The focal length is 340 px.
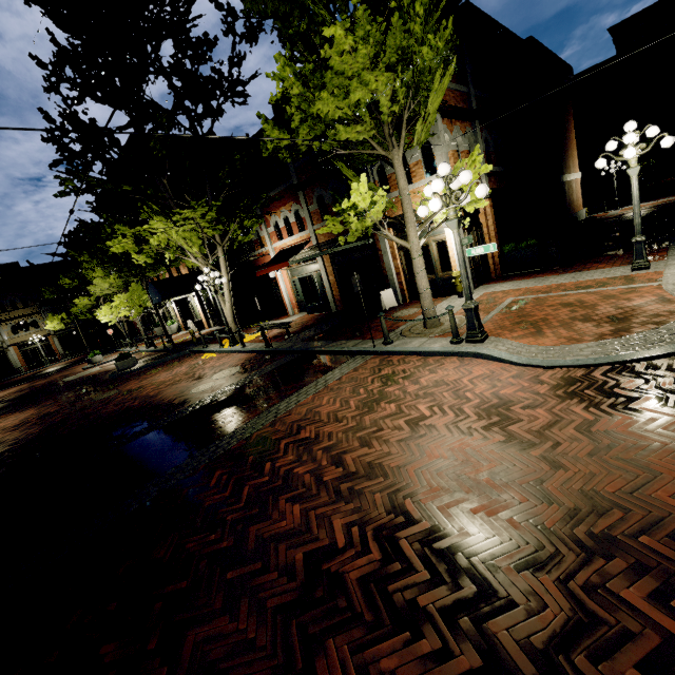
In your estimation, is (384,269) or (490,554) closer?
(490,554)

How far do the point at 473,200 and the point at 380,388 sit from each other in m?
5.90

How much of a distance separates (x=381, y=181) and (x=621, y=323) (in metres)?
9.52

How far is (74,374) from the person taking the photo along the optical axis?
23359 millimetres

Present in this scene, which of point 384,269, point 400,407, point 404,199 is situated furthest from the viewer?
point 384,269

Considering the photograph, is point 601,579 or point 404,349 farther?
point 404,349

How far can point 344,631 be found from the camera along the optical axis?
8.48 ft

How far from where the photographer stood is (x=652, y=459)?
131 inches

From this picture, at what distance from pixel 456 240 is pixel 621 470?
485cm

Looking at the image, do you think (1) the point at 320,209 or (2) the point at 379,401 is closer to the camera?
(2) the point at 379,401

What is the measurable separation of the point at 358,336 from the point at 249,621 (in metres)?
8.39

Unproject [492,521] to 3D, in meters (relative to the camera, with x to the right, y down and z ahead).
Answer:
(1.44, 1.72, 3.15)

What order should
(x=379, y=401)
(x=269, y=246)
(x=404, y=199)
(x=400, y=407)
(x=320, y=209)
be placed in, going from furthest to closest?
(x=269, y=246) > (x=320, y=209) > (x=404, y=199) > (x=379, y=401) > (x=400, y=407)

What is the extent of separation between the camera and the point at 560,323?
716 cm

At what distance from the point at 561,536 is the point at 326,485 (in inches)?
98.7

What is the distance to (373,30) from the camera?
6070mm

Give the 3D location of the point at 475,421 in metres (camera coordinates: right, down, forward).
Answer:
(1.94, 1.18, 4.75)

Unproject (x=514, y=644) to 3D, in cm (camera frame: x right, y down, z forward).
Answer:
(116, 202, 222)

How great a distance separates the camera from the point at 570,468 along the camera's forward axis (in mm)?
3492

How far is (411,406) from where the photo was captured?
18.6ft

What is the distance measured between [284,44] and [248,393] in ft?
30.9

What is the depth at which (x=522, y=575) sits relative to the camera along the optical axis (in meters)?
2.62

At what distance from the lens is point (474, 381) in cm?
591
